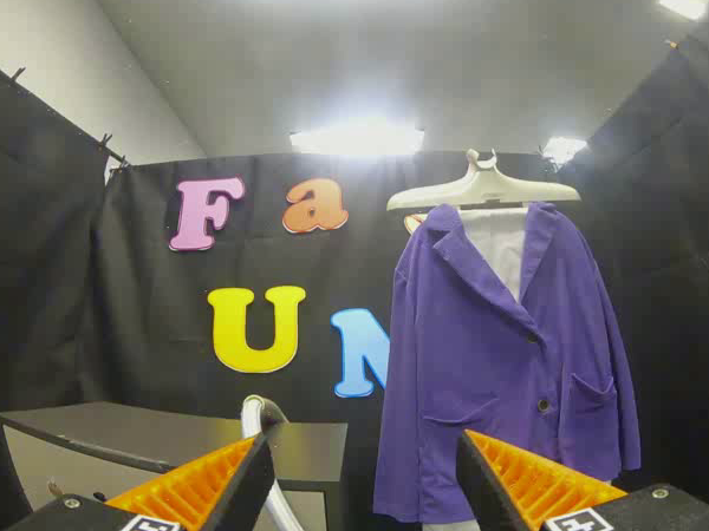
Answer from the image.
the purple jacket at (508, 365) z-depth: 55.2 cm
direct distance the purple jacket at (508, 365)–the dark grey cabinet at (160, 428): 56.4 cm
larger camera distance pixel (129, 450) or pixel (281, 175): pixel (281, 175)
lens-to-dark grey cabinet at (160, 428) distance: 50.8 cm
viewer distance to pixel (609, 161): 109.2 cm
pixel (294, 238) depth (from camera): 128.3 cm
